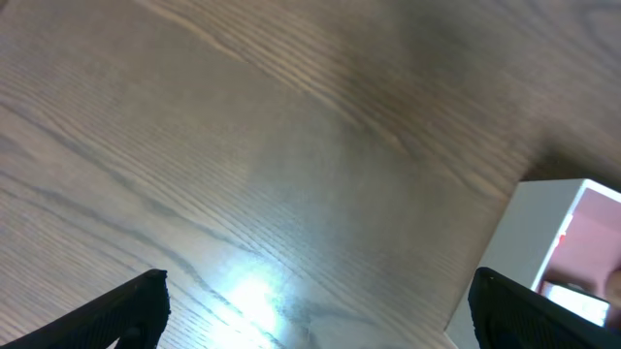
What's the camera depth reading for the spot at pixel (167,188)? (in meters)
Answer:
0.359 m
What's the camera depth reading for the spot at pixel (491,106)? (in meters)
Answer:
0.355 m
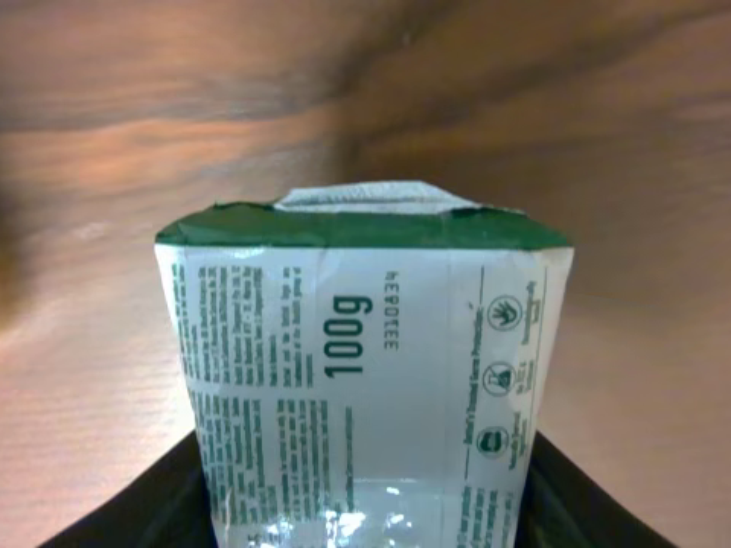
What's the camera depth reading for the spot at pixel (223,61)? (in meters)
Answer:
0.121 m
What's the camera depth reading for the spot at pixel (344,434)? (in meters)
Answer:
0.066 m
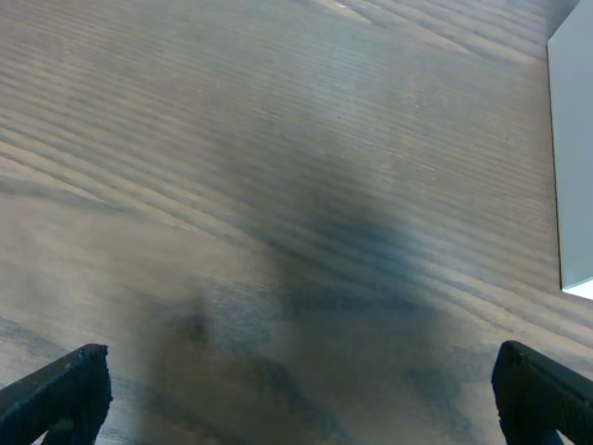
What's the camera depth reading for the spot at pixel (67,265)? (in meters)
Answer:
0.176 m
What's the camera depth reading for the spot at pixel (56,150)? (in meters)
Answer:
0.200 m
